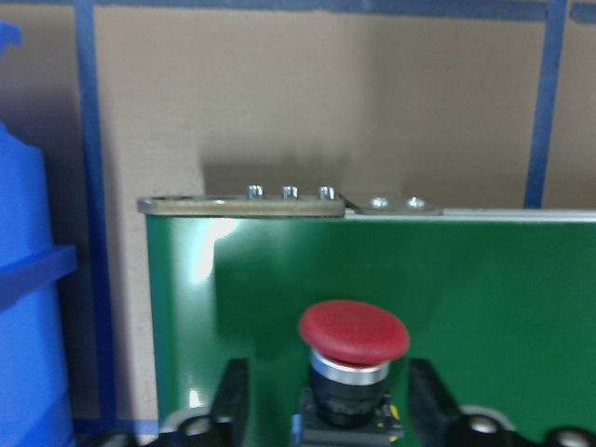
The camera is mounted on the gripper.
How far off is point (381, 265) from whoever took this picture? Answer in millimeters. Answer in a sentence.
The distance between the lens and point (381, 265) is 186 millimeters.
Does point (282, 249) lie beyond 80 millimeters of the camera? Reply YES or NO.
YES
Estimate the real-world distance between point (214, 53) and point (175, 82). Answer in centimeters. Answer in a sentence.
The segment joining point (214, 53) and point (175, 82) has a length of 2.7 centimeters.
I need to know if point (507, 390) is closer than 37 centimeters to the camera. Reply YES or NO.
YES
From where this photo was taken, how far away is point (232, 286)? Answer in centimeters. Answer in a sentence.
From the lens, point (232, 286) is about 18.6 centimeters away.
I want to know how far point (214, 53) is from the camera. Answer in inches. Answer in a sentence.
The depth of point (214, 53) is 9.2 inches.
